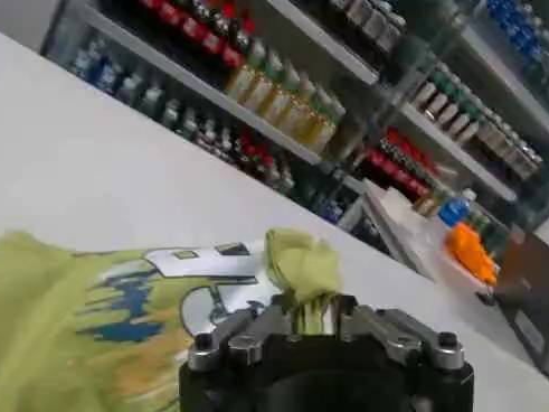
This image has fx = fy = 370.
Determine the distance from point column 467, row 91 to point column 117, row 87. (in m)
around 1.30m

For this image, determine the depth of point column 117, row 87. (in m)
around 1.23m

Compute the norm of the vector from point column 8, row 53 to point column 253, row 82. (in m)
around 0.88m

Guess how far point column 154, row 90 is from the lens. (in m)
around 1.29m

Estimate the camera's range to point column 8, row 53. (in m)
around 0.46m

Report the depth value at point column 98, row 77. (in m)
around 1.20m

